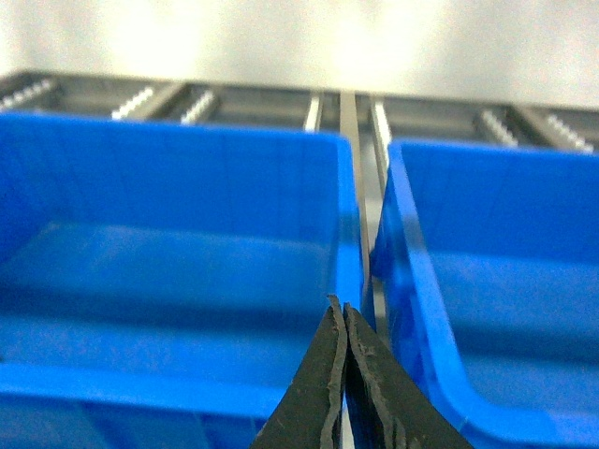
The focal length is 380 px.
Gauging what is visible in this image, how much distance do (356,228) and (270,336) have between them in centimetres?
17.4

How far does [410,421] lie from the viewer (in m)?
0.06

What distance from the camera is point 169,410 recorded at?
0.18 meters

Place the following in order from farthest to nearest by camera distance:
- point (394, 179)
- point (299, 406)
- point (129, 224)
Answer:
point (129, 224) → point (394, 179) → point (299, 406)

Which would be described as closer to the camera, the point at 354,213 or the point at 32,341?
the point at 354,213

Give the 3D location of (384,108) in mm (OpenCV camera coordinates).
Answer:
(214, -340, 992)

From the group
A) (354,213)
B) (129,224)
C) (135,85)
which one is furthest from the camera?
(135,85)

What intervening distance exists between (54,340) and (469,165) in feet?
1.60

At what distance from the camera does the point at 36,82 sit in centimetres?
102.2

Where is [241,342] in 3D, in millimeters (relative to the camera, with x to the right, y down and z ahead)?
(-65, 112, 394)

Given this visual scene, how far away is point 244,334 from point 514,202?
35.1cm

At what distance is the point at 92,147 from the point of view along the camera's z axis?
1.456 feet

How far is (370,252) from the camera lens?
1.679ft

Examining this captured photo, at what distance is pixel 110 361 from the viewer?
1.226ft

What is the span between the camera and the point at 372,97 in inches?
39.08

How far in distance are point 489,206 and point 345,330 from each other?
1.405 feet

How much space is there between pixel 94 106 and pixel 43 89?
119 mm

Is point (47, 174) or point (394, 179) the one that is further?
point (47, 174)

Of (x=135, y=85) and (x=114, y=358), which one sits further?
(x=135, y=85)

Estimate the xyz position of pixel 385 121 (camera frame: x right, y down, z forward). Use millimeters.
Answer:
(197, -277, 901)

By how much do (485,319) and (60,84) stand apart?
3.895 ft

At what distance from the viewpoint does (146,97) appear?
38.26 inches

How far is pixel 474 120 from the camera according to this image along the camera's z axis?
988 millimetres
